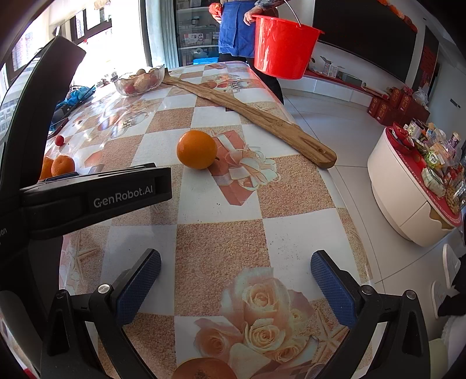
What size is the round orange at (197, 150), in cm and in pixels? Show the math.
Actual size ≈ 3.4 cm
Opposite edges: (179, 141), (215, 159)
Size in pixels = √((215 - 179)² + (159 - 141)²) = 40 px
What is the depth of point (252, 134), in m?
0.194
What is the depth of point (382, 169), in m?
0.732
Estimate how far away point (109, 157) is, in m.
0.173
